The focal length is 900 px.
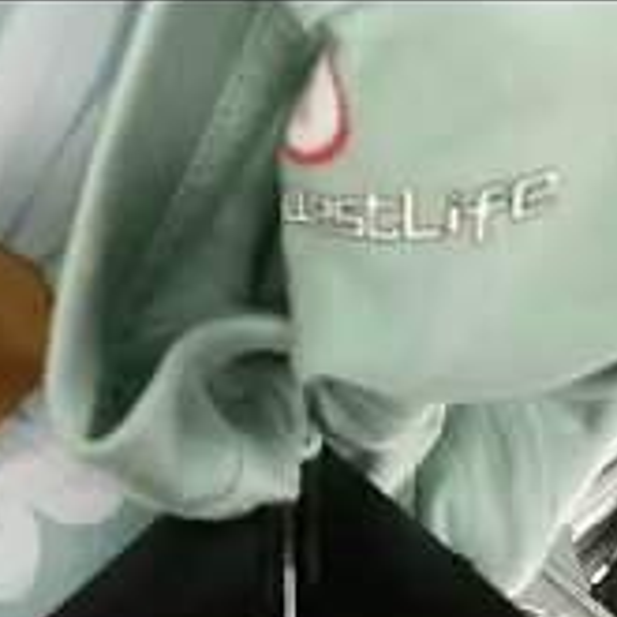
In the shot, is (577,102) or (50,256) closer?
(577,102)

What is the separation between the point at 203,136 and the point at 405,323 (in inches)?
1.48

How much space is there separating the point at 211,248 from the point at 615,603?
0.57 meters

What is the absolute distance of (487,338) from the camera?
106 mm

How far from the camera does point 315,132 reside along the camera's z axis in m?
0.10

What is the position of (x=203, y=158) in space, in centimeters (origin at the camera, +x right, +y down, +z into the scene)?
(-1.4, -2.0, 12.1)

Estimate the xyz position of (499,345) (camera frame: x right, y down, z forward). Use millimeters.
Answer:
(23, 4, 107)

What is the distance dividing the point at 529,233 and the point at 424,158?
1.5cm

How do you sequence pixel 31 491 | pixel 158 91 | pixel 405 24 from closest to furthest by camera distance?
pixel 405 24, pixel 158 91, pixel 31 491

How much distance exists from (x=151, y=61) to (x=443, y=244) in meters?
0.04

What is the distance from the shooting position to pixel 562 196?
0.10m

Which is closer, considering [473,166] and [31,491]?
[473,166]

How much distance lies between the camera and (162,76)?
0.11 metres

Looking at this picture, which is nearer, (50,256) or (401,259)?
(401,259)

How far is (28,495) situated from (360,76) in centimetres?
9.4

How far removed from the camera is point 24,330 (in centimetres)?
12.9

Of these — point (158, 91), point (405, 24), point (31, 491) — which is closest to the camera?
point (405, 24)

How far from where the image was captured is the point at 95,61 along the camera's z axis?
113 millimetres

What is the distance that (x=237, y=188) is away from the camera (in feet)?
0.41

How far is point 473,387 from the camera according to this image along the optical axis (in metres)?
0.11

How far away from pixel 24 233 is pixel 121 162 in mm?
17

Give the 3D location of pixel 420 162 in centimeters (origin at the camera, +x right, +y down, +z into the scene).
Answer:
(1.2, -1.6, 9.8)

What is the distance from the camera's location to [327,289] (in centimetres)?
10.8
